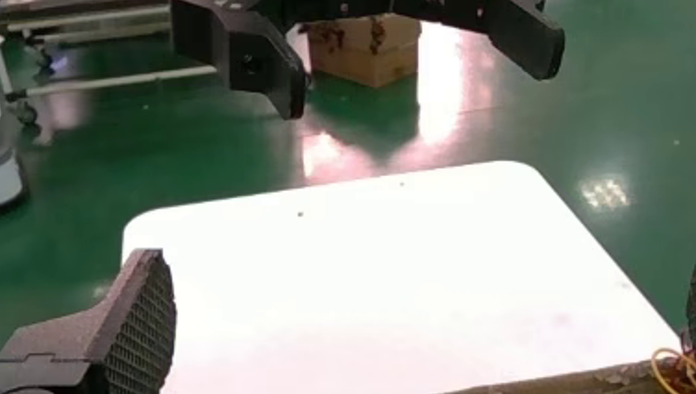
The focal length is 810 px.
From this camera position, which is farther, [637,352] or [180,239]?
[180,239]

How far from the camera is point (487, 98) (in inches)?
105.95

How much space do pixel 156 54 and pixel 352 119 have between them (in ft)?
3.208

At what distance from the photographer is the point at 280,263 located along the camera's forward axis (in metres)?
0.952

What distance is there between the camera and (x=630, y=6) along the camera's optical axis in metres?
3.379

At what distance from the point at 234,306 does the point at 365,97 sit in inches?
76.01

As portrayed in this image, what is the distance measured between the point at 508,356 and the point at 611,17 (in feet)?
9.139

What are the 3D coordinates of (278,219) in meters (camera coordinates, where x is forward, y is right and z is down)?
(1.035, -0.088, 0.029)

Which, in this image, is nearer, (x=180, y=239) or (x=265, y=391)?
(x=265, y=391)

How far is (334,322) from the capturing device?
859mm

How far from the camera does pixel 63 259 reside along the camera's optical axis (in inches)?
80.56

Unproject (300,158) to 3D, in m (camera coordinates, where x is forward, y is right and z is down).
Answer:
(2.410, -0.138, -0.113)

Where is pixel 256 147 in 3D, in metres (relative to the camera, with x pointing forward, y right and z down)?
(2.484, -0.278, -0.150)

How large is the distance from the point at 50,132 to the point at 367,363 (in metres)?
2.130

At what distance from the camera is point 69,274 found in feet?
6.511

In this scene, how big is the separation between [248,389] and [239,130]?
73.56 inches

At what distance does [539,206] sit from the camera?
3.396 feet

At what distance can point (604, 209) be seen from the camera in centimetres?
209.7

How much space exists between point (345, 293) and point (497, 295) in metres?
0.168

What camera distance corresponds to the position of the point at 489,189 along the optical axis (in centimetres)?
107.0

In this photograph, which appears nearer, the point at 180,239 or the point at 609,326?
the point at 609,326
